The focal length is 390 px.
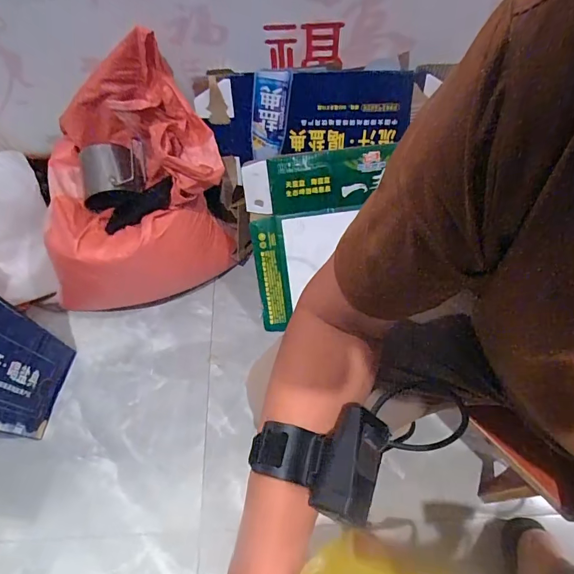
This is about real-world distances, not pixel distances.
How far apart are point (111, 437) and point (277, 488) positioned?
2.202ft

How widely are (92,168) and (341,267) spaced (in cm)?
68.0

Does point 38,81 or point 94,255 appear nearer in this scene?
point 94,255

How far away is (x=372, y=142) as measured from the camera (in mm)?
811

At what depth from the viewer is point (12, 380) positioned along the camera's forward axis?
2.385 ft

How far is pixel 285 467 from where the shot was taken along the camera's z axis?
26.0cm

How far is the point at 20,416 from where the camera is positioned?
75.0 centimetres

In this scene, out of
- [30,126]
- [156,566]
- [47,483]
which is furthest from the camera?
[30,126]

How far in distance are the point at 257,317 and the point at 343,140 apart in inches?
17.40

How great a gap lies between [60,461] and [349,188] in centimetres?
81.5

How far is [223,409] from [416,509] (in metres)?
0.42

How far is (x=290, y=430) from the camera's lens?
0.901 feet

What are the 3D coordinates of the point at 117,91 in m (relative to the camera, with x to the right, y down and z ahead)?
(-0.337, -0.389, 0.771)

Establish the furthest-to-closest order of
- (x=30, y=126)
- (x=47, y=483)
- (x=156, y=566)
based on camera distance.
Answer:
(x=30, y=126) → (x=47, y=483) → (x=156, y=566)

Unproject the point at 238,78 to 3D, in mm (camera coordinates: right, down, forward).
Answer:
(-91, -394, 732)

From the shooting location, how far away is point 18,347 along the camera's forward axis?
2.382ft

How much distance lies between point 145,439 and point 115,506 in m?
0.12

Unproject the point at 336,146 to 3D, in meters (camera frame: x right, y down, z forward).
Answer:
(0.104, -0.293, 0.812)

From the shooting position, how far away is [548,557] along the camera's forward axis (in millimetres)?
574

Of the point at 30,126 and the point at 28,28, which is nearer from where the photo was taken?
the point at 28,28

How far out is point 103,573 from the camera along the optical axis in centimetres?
68.6

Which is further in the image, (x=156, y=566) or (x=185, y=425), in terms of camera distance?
(x=185, y=425)

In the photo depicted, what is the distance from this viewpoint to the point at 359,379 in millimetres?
307
